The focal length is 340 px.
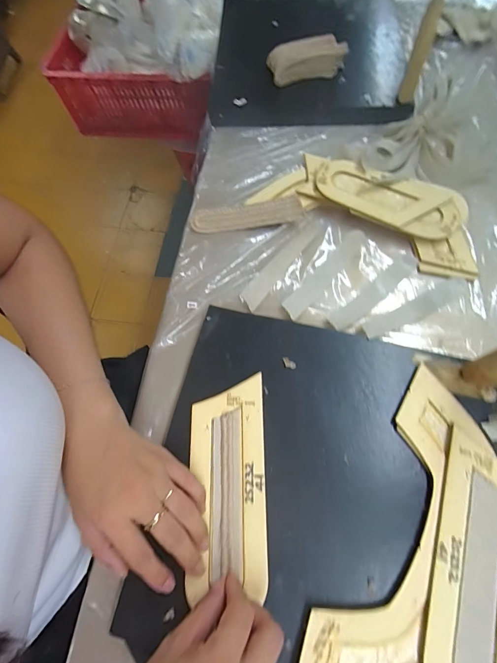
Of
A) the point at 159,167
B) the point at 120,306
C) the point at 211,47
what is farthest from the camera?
the point at 159,167

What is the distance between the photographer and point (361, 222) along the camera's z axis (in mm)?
422

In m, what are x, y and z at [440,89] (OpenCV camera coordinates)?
(0.277, -0.349, 0.482)

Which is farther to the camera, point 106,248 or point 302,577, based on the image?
point 106,248

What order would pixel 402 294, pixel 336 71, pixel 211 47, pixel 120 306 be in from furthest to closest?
pixel 120 306
pixel 211 47
pixel 336 71
pixel 402 294

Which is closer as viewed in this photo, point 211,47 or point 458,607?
point 458,607

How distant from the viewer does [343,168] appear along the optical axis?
43.5 centimetres

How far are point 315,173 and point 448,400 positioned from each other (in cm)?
31.8

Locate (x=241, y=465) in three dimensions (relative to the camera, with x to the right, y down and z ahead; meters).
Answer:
(-0.006, 0.125, 0.316)

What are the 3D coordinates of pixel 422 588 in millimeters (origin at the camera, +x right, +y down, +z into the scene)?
(138, 204, 267)

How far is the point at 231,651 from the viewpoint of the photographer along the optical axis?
0.212 m

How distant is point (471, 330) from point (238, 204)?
1.047ft

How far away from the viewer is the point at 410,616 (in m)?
0.262

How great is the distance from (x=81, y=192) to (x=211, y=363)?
1.831 meters

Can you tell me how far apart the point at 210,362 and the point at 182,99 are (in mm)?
831

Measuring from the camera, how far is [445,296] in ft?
1.278

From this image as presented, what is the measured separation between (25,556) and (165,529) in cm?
9.1

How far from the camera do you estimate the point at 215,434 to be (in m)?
0.329

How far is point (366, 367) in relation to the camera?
343 millimetres

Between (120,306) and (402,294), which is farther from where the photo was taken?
(120,306)

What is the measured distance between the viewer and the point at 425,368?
0.334m

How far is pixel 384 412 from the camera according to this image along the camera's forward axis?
32.7 cm

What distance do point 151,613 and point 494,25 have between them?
92.4cm
